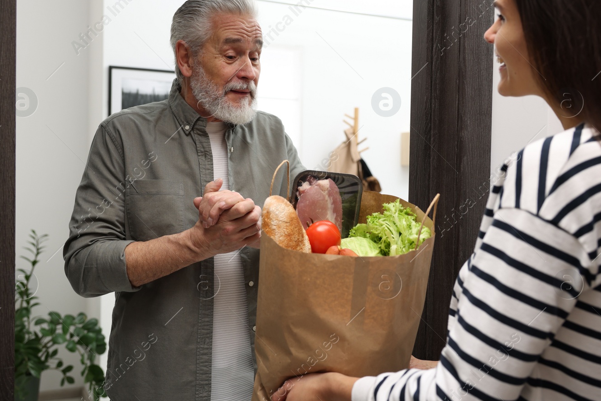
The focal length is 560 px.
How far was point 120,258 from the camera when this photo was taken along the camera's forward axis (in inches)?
44.4

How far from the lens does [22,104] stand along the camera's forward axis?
9.48 feet

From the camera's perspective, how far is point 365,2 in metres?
4.25

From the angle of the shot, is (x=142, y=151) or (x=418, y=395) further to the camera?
(x=142, y=151)

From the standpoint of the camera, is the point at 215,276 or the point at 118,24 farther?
the point at 118,24

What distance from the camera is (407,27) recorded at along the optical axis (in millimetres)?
4447

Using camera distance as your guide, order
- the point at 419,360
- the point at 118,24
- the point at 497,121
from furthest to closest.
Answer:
the point at 118,24, the point at 497,121, the point at 419,360

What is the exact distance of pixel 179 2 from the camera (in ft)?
9.76

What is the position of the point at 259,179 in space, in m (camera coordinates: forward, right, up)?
(1.36, -0.10, 0.05)

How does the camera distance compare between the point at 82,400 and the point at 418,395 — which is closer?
the point at 418,395

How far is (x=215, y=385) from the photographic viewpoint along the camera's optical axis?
1251 mm

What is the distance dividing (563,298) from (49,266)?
118 inches

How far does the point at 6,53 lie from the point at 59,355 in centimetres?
260

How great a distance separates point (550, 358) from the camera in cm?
61

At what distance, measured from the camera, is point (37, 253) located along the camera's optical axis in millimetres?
2851

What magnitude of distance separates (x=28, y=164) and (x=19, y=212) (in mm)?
263

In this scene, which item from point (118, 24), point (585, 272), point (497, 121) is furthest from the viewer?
point (118, 24)

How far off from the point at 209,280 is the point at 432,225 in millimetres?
539

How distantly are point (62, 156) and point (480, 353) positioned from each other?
2.92 meters

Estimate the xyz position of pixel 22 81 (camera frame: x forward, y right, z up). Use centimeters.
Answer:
(295, -149, 64)

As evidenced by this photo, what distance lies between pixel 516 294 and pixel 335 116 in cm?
373

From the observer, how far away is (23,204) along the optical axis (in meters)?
3.00

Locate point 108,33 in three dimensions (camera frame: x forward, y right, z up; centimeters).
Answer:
(279, -97, 84)
